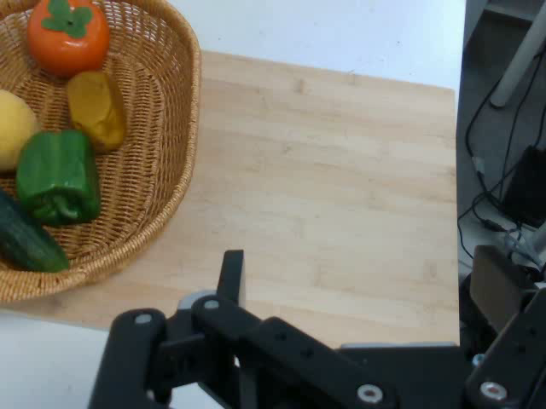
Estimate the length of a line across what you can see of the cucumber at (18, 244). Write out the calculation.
True span ≈ 4.1 cm
Opposite edges: (5, 258), (38, 223)
Span in the image = sqrt((38 - 5)^2 + (258 - 223)^2) = 48 px
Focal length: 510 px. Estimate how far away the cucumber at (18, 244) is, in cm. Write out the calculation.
Depth = focal length * true span / span in the image = 510 * 4.1 / 48 = 43.6 cm
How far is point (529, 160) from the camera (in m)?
1.300
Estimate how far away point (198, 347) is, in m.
0.129
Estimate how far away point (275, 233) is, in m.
0.527
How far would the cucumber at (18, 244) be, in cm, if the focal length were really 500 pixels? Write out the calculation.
Depth = focal length * true span / span in the image = 500 * 4.1 / 48 = 42.7 cm
